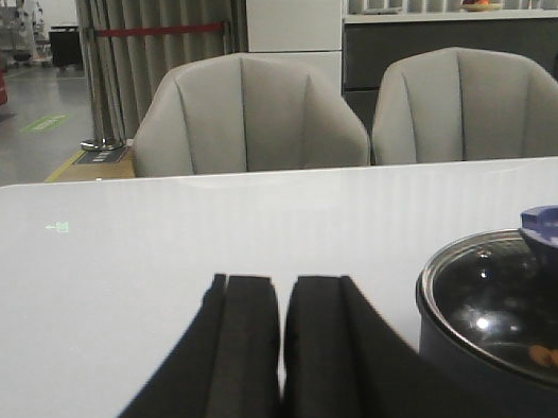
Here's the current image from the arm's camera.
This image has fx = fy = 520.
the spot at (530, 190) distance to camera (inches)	30.6
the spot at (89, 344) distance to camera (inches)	17.6
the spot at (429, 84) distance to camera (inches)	46.5
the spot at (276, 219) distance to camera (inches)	27.4
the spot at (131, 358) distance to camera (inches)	16.9
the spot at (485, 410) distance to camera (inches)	2.9
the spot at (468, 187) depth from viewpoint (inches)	31.4
